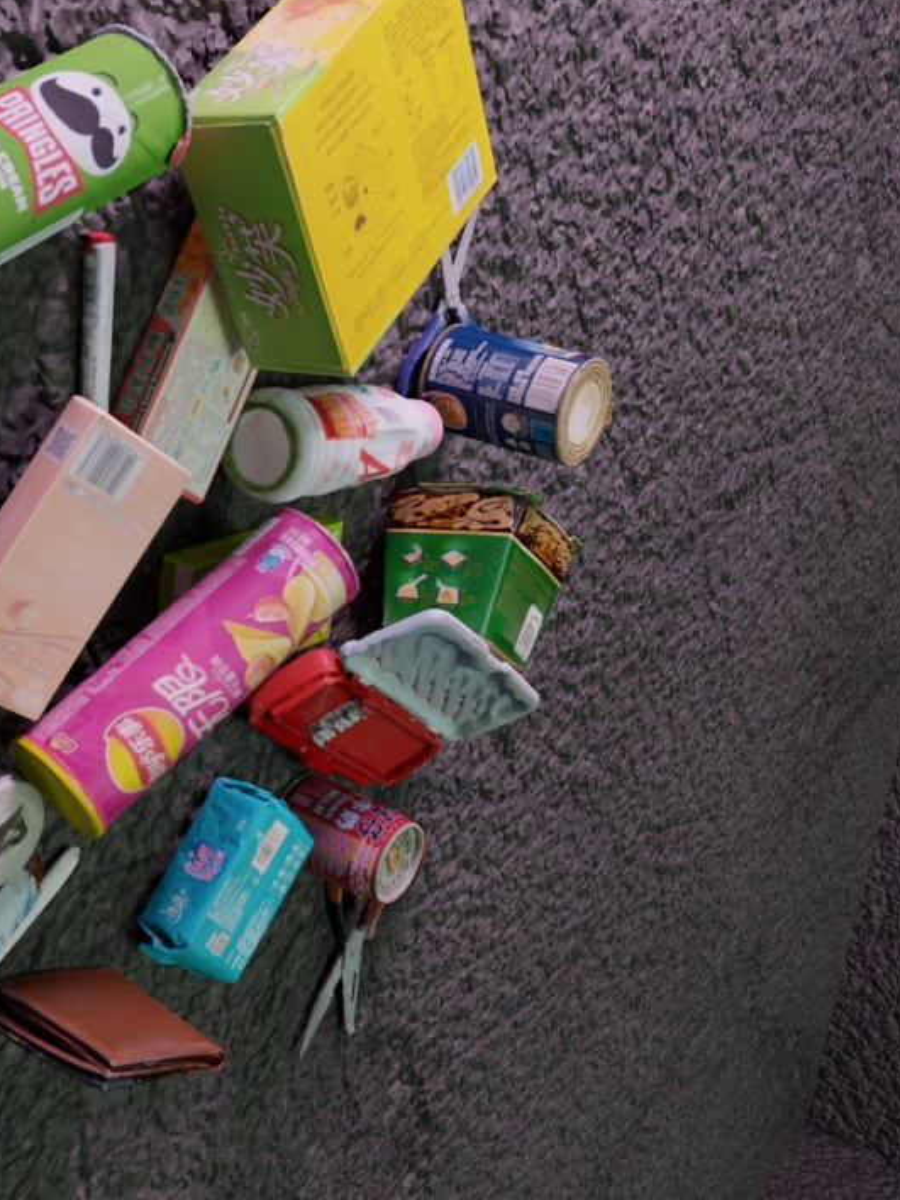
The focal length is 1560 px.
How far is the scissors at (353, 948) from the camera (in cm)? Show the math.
Edges: (390, 839), (304, 1054)
Real span across the line of sight ≈ 18.7 cm
Span in pixels = √((390 − 304)² + (1054 − 839)²) = 232 px
Depth = focal length × real span ÷ span in pixels = 1560 × 18.7 ÷ 232 = 125.7 cm
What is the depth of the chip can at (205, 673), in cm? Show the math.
Edges: (45, 800), (339, 541)
Real span across the line of sight ≈ 22.0 cm
Span in pixels = √((339 − 45)² + (800 − 541)²) = 392 px
Depth = focal length × real span ÷ span in pixels = 1560 × 22.0 ÷ 392 = 87.6 cm
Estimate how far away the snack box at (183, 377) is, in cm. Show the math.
Edges: (195, 219), (199, 502)
Real span across the line of sight ≈ 15.8 cm
Span in pixels = √((199 − 195)² + (502 − 219)²) = 283 px
Depth = focal length × real span ÷ span in pixels = 1560 × 15.8 ÷ 283 = 87.1 cm
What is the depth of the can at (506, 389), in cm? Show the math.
Edges: (404, 363), (609, 420)
Real span across the line of sight ≈ 14.5 cm
Span in pixels = √((609 − 404)² + (420 − 363)²) = 213 px
Depth = focal length × real span ÷ span in pixels = 1560 × 14.5 ÷ 213 = 106.2 cm
